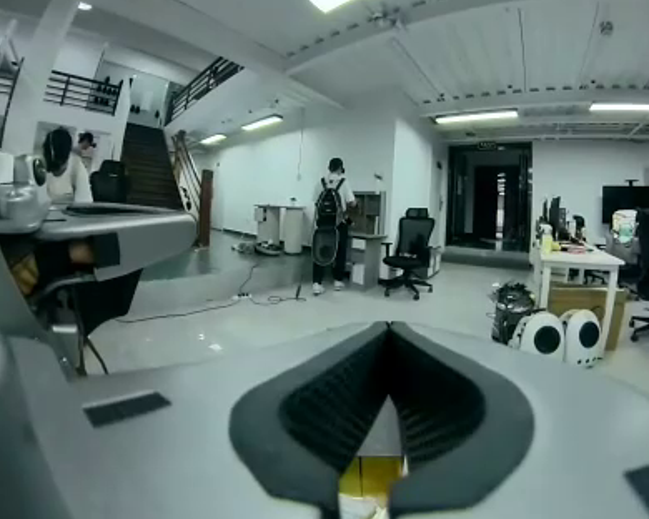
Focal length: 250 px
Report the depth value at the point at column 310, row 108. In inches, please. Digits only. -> 154
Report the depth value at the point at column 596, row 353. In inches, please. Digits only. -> 42
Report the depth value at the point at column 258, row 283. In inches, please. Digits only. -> 120
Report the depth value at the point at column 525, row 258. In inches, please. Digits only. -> 143
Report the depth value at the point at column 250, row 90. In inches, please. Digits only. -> 138
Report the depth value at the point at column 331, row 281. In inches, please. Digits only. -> 136
